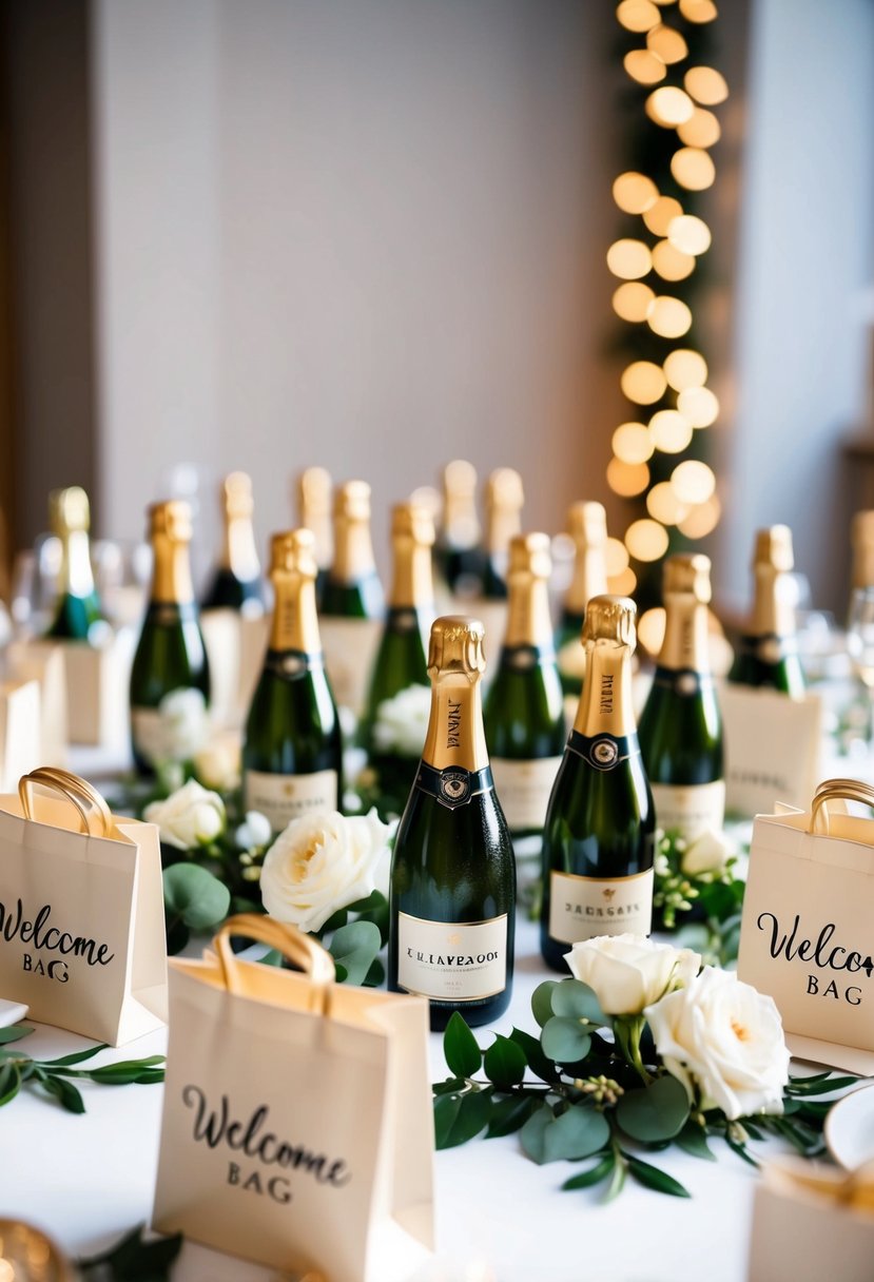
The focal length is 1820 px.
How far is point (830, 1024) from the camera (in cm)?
89.6
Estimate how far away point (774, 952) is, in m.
0.907
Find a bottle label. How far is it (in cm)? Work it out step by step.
Position in the image: (451, 957)
Opposite edges: (397, 954), (505, 962)
Size in the image = sqrt((505 - 397)^2 + (962 - 954)^2) = 108 px
Physical size ≈ 5.3 cm
Depth = focal length * physical size / size in the image = 1820 * 5.3 / 108 = 89.3 cm
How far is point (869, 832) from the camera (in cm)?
89.0
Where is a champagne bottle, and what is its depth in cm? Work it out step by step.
Position in the image: (453, 850)
Opposite edges: (442, 1027), (453, 616)
Size in the image = sqrt((453 - 442)^2 + (1027 - 616)^2) = 411 px
Physical size ≈ 20.7 cm
Depth = focal length * physical size / size in the image = 1820 * 20.7 / 411 = 91.7 cm
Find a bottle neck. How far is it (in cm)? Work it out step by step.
Position in the image: (455, 724)
Opposite edges: (455, 765), (457, 674)
Size in the image = sqrt((457 - 455)^2 + (765 - 674)^2) = 91 px
Physical size ≈ 4.6 cm
Depth = focal length * physical size / size in the image = 1820 * 4.6 / 91 = 92.0 cm
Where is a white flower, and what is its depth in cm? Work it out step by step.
Position in the image: (723, 1044)
Opposite edges: (679, 990), (780, 1111)
Size in the image = sqrt((780 - 679)^2 + (1111 - 990)^2) = 158 px
Physical size ≈ 7.0 cm
Depth = focal length * physical size / size in the image = 1820 * 7.0 / 158 = 80.6 cm
